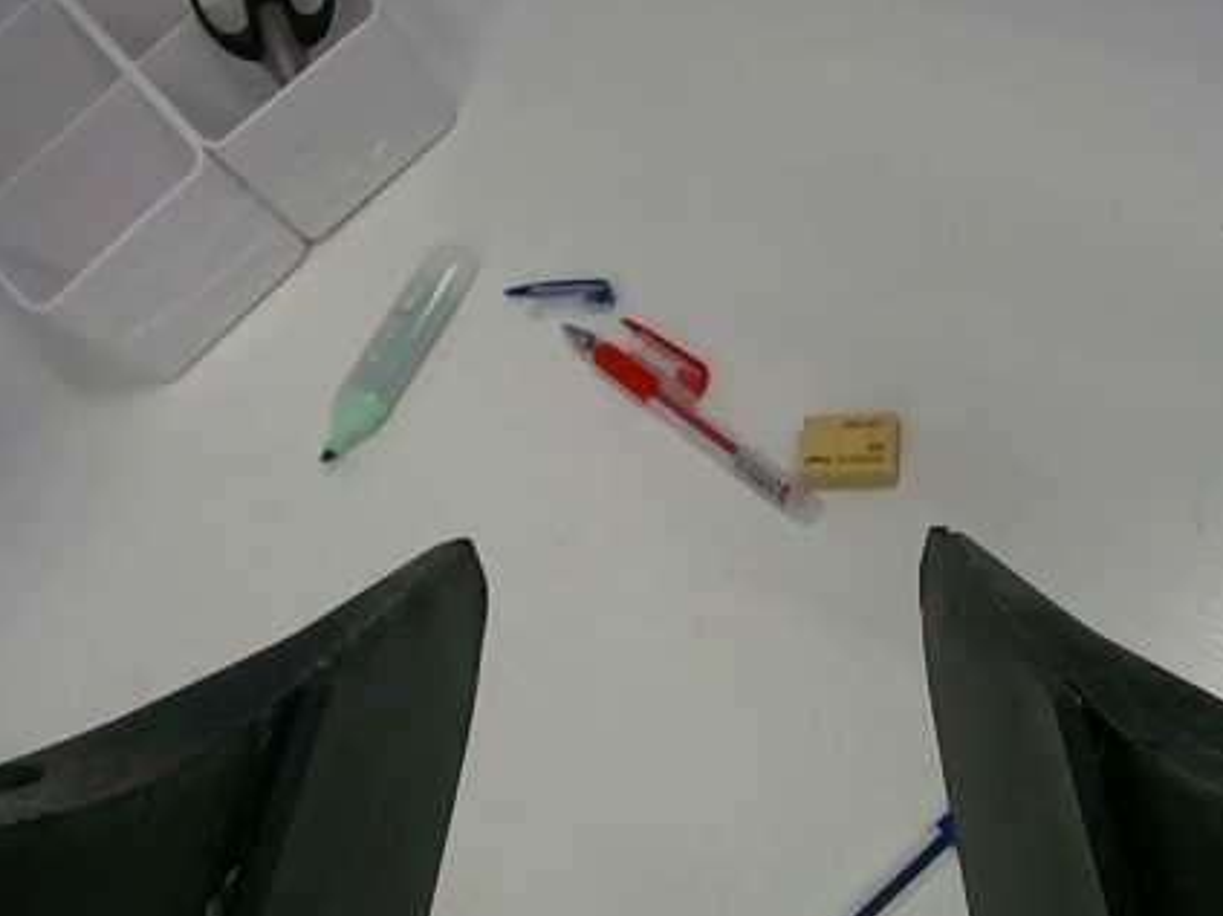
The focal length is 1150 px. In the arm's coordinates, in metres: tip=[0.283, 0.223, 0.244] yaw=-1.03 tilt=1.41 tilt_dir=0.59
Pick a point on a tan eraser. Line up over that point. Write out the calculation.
Tan eraser: at (845, 452)
Where the gripper would land: (956, 845)
Error right in the image: about -0.021 m
Error up in the image: about 0.124 m
Image right, in the arm's axes = (cos(yaw), sin(yaw)) = (cos(-1.03), sin(-1.03)) = (0.515, -0.857)
Image up, in the arm's axes = (-sin(yaw), cos(yaw)) = (0.857, 0.515)
Move = error right * image right + error up * image up = -0.021 * (0.515, -0.857) + 0.124 * (0.857, 0.515) = (0.095, 0.082) m
New position = tip + move = (0.283, 0.223) + (0.095, 0.082) = (0.378, 0.305) m
Length of the move = sqrt(0.095^2 + 0.082^2) = 0.125 m
Lined up to begin with (within 0.02 m)? 0.125 >= 0.02, so no
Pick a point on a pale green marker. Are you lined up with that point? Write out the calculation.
Pale green marker: at (391, 362)
Where the gripper would land: (956, 845)
Error right in the image: about -0.204 m
Error up in the image: about 0.196 m
Image right, in the arm's axes = (cos(yaw), sin(yaw)) = (cos(-1.03), sin(-1.03)) = (0.515, -0.857)
Image up, in the arm's axes = (-sin(yaw), cos(yaw)) = (0.857, 0.515)
Move = error right * image right + error up * image up = -0.204 * (0.515, -0.857) + 0.196 * (0.857, 0.515) = (0.063, 0.276) m
New position = tip + move = (0.283, 0.223) + (0.063, 0.276) = (0.346, 0.499) m
Length of the move = sqrt(0.063^2 + 0.276^2) = 0.283 m
Lined up (within 0.02 m)? 0.283 >= 0.02, so no
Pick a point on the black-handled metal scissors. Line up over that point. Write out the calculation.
Black-handled metal scissors: at (261, 44)
Where the gripper would land: (956, 845)
Error right in the image: about -0.243 m
Error up in the image: about 0.320 m
Image right, in the arm's axes = (cos(yaw), sin(yaw)) = (cos(-1.03), sin(-1.03)) = (0.515, -0.857)
Image up, in the arm's axes = (-sin(yaw), cos(yaw)) = (0.857, 0.515)
Move = error right * image right + error up * image up = -0.243 * (0.515, -0.857) + 0.320 * (0.857, 0.515) = (0.149, 0.373) m
New position = tip + move = (0.283, 0.223) + (0.149, 0.373) = (0.432, 0.596) m
Length of the move = sqrt(0.149^2 + 0.373^2) = 0.402 m
Lined up to begin with (within 0.02 m)? 0.402 >= 0.02, so no
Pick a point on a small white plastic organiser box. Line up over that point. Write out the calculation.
Small white plastic organiser box: at (134, 174)
Where the gripper would land: (956, 845)
Error right in the image: about -0.306 m
Error up in the image: about 0.276 m
Image right, in the arm's axes = (cos(yaw), sin(yaw)) = (cos(-1.03), sin(-1.03)) = (0.515, -0.857)
Image up, in the arm's axes = (-sin(yaw), cos(yaw)) = (0.857, 0.515)
Move = error right * image right + error up * image up = -0.306 * (0.515, -0.857) + 0.276 * (0.857, 0.515) = (0.079, 0.404) m
New position = tip + move = (0.283, 0.223) + (0.079, 0.404) = (0.362, 0.627) m
Length of the move = sqrt(0.079^2 + 0.404^2) = 0.412 m
Lined up to begin with (within 0.02 m)? 0.412 >= 0.02, so no
